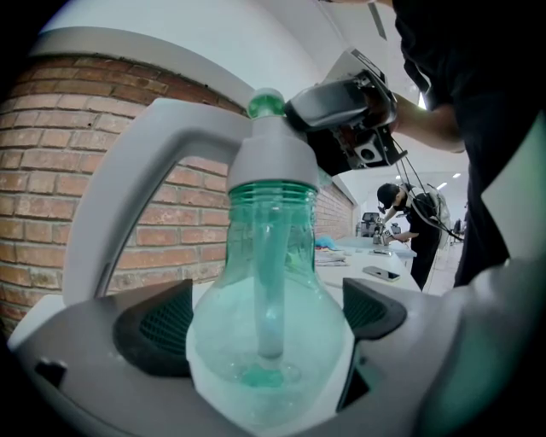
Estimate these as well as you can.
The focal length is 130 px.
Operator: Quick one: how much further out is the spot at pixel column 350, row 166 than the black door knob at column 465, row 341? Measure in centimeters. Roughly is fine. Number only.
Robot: can't see any black door knob
Operator: What distance is the spot at pixel column 353, row 256 from the camera at? Measure in centimeters. Roughly is fine. Number only.
Robot: 71
